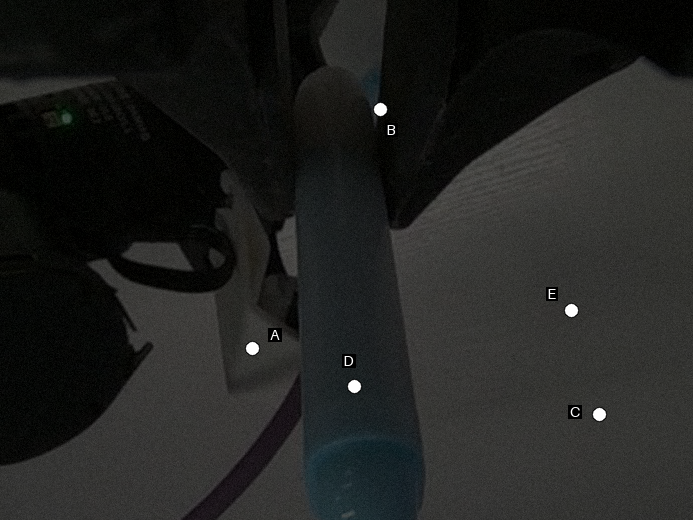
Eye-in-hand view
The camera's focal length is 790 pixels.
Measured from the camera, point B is 9 centimeters away.
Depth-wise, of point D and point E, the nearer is point D.
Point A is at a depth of 24 centimeters.
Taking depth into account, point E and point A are 25 centimeters apart.
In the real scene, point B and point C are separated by 42 centimeters, point to point.
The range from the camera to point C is 47 centimeters.
